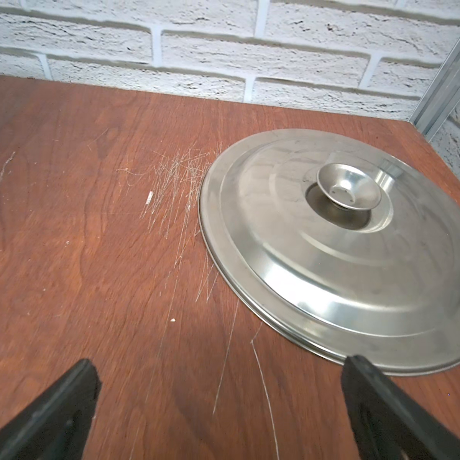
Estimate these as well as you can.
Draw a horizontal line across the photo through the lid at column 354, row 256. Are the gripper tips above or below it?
Below
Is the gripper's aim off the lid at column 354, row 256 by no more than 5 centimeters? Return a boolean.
False
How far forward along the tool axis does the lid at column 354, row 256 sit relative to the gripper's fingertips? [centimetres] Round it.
10 centimeters
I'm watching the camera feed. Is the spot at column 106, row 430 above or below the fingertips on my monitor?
Below
